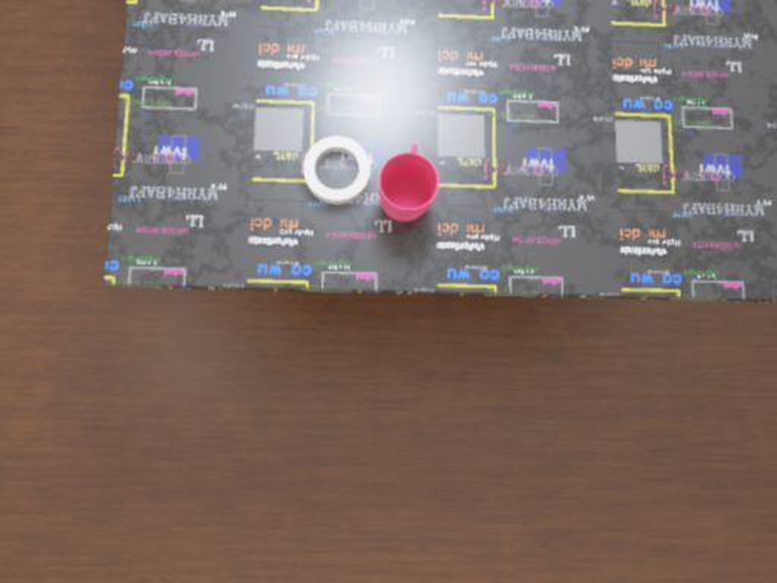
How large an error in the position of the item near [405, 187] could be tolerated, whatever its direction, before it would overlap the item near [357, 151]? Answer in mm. About 23 mm
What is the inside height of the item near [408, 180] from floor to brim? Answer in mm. About 89 mm
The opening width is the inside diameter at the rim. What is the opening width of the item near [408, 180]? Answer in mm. About 90 mm
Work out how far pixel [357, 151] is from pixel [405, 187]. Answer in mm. About 101 mm
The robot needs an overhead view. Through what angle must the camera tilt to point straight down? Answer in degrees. About 10 degrees
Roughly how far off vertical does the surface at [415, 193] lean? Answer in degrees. About 89 degrees
